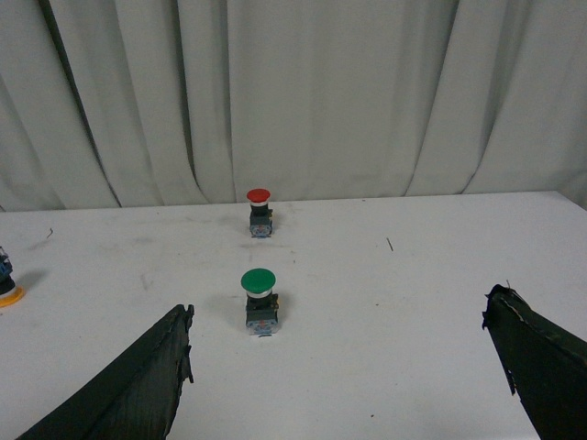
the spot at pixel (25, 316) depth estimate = 18.3 inches
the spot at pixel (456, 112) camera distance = 23.8 inches
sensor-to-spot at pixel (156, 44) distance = 21.0 inches
